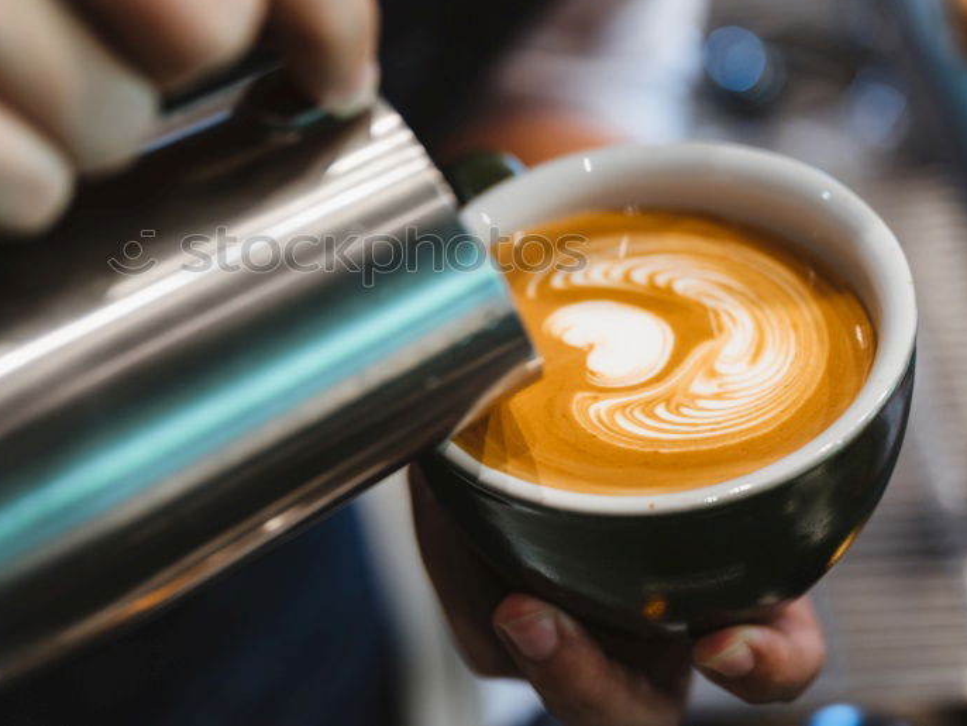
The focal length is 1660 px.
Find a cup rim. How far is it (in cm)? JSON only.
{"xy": [805, 454], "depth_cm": 28.9}
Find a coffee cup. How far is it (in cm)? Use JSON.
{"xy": [743, 511], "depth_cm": 28.8}
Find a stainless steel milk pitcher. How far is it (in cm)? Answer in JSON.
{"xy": [155, 370], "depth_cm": 26.3}
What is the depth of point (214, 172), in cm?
27.8
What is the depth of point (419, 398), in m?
0.283
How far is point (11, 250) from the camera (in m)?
0.266
